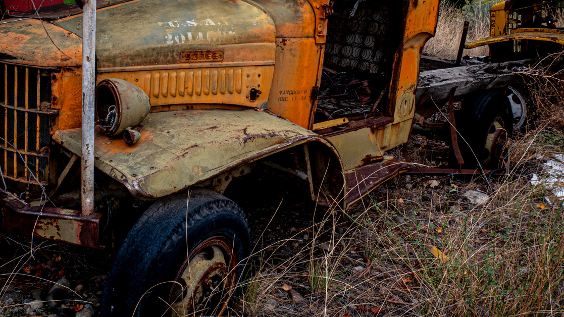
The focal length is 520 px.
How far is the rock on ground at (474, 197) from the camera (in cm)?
433.8
